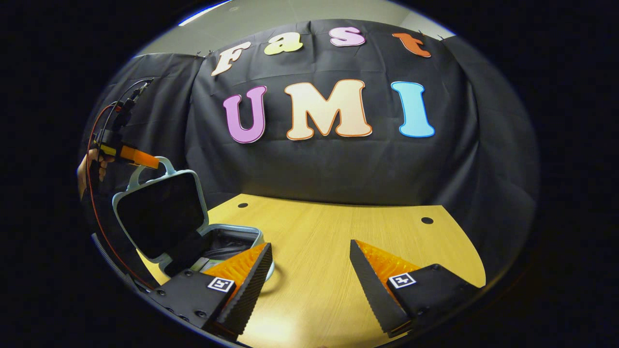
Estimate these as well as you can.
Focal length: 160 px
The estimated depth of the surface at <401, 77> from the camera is 0.460 m.
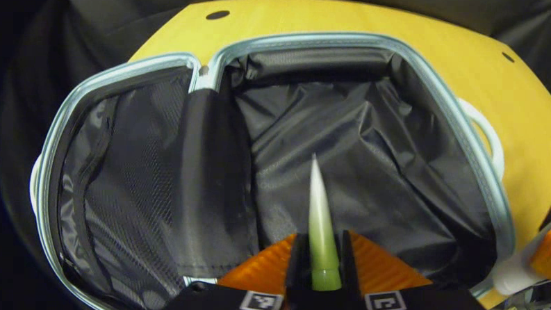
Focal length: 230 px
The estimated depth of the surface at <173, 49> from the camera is 0.340 m.
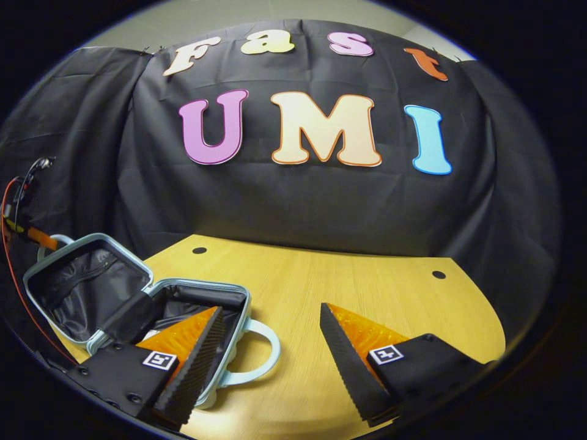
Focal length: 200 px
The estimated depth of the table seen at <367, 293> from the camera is 0.466 m.
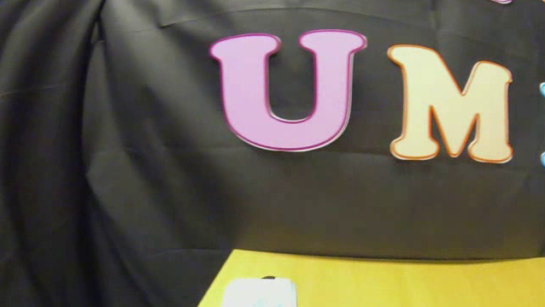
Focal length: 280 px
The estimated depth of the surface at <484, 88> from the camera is 0.504 m.
